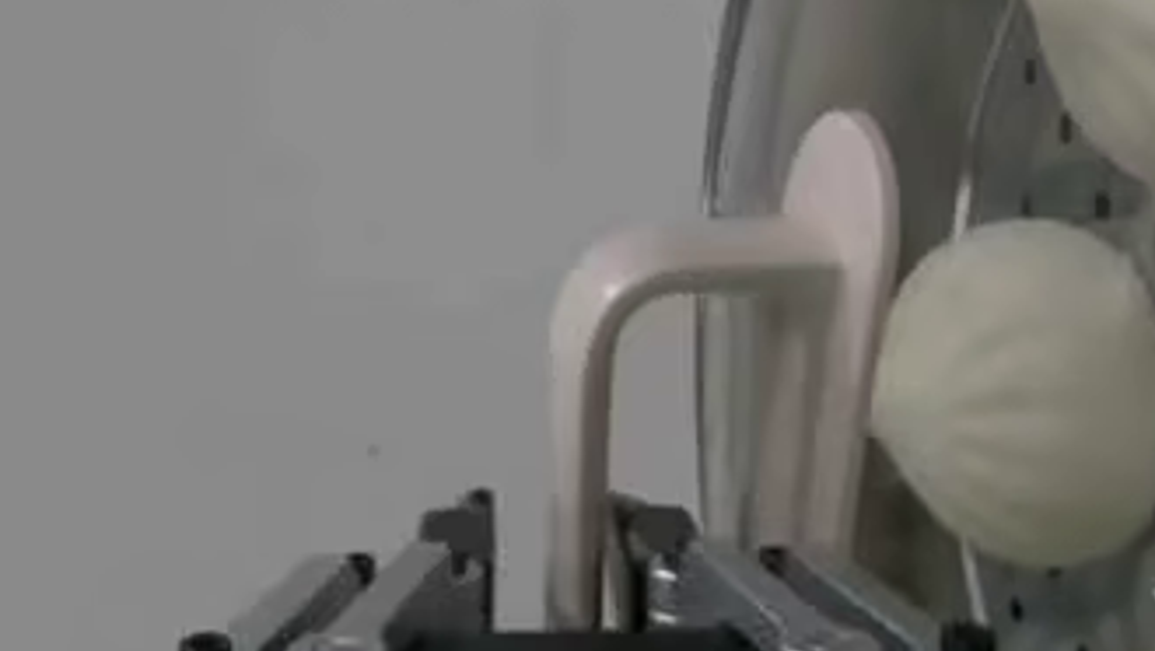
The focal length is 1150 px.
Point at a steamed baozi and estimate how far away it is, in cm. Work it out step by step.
Position in the image: (1020, 421)
Opposite edges: (1022, 222), (1022, 561)
Apparent span = 561 - 222 = 339 px
True span: about 7.5 cm
Distance from the camera = focal length * true span / apparent span = 1150 * 7.5 / 339 = 25.4 cm
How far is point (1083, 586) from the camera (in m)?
0.270
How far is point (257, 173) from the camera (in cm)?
51.1
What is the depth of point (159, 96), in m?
0.504
